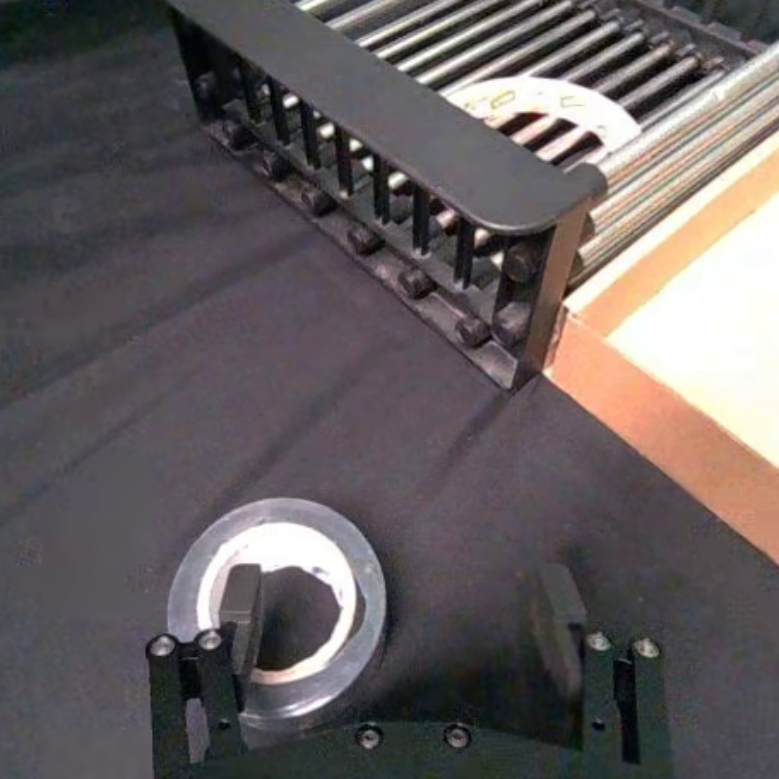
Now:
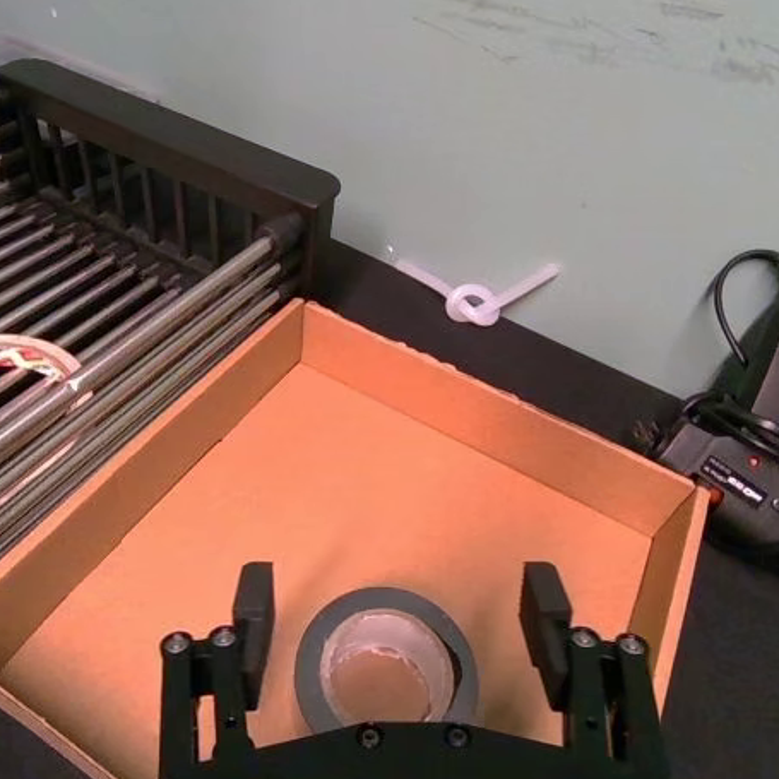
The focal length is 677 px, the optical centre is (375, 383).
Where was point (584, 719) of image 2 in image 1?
on the gripper
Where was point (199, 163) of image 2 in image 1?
out of view
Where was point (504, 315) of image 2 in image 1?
out of view
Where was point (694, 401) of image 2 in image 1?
out of view
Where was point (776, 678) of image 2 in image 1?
out of view
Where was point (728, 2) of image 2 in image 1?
out of view
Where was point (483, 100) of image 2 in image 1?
out of view
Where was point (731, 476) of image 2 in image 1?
out of view
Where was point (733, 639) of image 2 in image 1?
out of view
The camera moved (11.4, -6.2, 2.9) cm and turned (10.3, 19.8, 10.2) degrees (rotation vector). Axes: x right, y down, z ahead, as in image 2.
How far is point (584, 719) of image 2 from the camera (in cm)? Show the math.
Match in image 1: it moves with the camera, so can't triangulate
Depth ≈ 14.2 cm
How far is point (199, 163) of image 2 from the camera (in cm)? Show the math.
Match in image 1: out of view, so can't triangulate
Depth ≈ 31.7 cm
